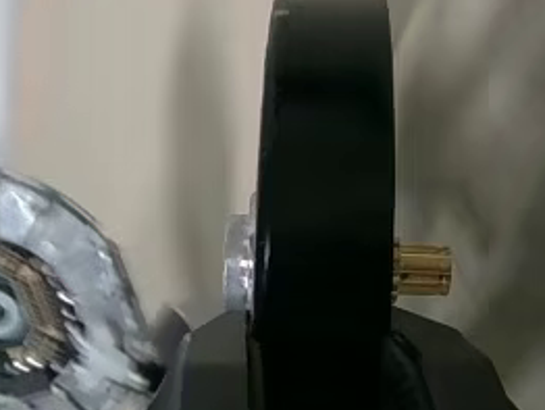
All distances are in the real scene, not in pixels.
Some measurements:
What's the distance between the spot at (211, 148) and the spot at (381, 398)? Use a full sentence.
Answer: The vector from the spot at (211, 148) to the spot at (381, 398) has a length of 17.7 centimetres.
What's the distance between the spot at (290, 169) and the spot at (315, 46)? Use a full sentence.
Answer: The vector from the spot at (290, 169) to the spot at (315, 46) has a length of 1.6 centimetres.
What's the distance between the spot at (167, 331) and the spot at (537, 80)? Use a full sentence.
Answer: The vector from the spot at (167, 331) to the spot at (537, 80) has a length of 13.6 centimetres.
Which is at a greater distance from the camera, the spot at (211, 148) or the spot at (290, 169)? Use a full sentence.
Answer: Of the two, the spot at (211, 148) and the spot at (290, 169), the farther is the spot at (211, 148).
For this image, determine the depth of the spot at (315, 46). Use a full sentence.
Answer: The distance from the camera to the spot at (315, 46) is 9.2 centimetres.
